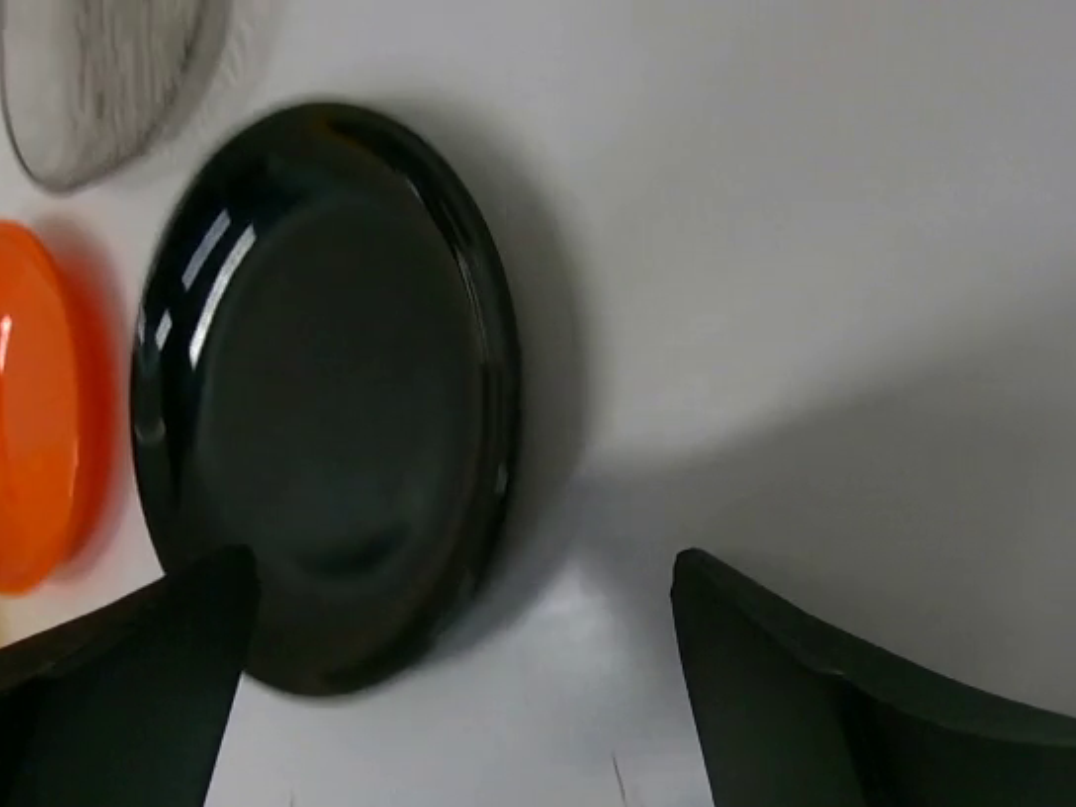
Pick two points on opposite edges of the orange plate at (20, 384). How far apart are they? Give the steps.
True size: about 14.3 cm
Opposite edges: (20, 226), (20, 590)
Size in the image = 590 - 226 = 364 px
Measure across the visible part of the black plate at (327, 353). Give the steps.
True size: about 14.1 cm
Opposite edges: (325, 103), (325, 693)
Size in the image = 693 - 103 = 590 px
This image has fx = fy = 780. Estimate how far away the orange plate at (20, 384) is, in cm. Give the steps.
Depth = focal length * true size / size in the image = 780 * 14.3 / 364 = 30.6 cm
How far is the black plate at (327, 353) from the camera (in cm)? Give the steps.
Depth = focal length * true size / size in the image = 780 * 14.1 / 590 = 18.6 cm
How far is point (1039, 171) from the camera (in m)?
0.114
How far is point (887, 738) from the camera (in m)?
0.069
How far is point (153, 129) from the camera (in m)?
0.253
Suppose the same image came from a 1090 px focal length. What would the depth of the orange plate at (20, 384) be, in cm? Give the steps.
Depth = focal length * true size / size in the image = 1090 * 14.3 / 364 = 42.8 cm
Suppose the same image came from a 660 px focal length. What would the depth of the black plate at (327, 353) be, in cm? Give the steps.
Depth = focal length * true size / size in the image = 660 * 14.1 / 590 = 15.8 cm
